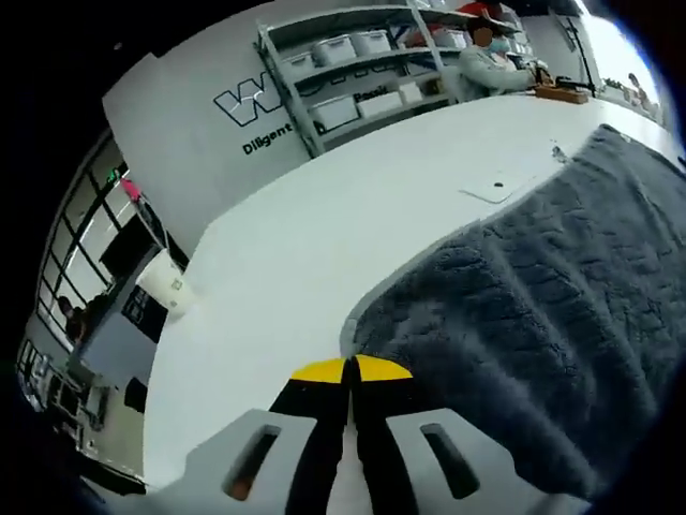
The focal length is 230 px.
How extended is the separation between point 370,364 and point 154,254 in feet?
7.992

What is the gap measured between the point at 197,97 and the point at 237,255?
7.650 feet

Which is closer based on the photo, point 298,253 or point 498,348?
point 498,348

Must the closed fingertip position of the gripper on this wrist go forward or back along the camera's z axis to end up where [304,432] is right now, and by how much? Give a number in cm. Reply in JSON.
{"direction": "back", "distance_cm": 7.3}

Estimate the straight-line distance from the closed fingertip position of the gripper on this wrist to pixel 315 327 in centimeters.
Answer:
3.9

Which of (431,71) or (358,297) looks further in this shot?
(431,71)

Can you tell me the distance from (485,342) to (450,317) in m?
0.024

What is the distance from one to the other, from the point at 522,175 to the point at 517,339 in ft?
0.686

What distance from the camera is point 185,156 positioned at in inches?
64.35

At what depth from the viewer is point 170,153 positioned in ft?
5.027

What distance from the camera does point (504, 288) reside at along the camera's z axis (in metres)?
0.107

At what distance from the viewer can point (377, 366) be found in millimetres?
89

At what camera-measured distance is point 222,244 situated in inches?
16.15

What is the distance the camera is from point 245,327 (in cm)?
18.7

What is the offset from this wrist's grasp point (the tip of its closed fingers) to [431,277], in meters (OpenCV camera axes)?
(0.055, -0.038, 0.010)

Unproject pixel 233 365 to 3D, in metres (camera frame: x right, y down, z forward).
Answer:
(-0.096, 0.091, 0.157)

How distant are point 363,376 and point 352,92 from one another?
267.6cm

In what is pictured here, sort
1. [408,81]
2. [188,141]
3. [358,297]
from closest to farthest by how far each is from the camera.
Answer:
[358,297] < [188,141] < [408,81]

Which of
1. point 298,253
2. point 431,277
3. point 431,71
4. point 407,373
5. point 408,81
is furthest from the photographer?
point 431,71

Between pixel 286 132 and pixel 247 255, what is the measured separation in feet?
7.133

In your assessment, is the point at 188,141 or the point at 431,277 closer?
the point at 431,277

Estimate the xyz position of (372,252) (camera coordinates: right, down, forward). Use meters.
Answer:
(0.022, -0.003, 0.197)

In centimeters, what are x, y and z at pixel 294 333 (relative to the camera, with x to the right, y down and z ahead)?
(-4.0, 5.7, 16.1)

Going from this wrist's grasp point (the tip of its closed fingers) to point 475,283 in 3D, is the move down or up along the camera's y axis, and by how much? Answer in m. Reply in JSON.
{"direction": "up", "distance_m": 0.035}

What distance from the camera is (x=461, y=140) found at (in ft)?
1.120

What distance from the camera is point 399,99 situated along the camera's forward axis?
188.4 centimetres

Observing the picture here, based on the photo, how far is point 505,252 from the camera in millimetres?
130
